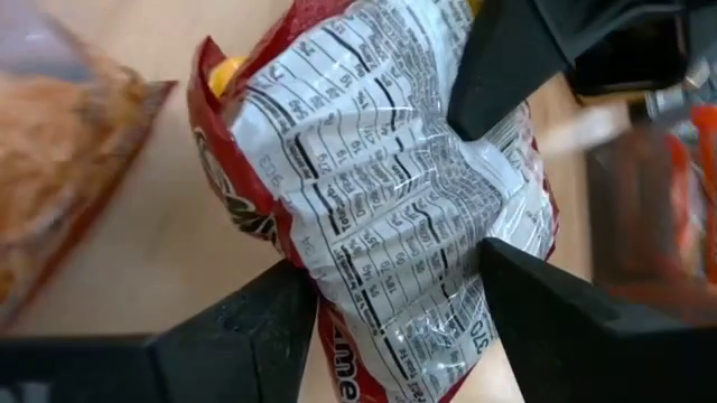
In the plane at right angles to the fingers, the tool must move to align with the beef-flavour packet at [350, 179] by 0.5 inches left and 1.2 inches up.
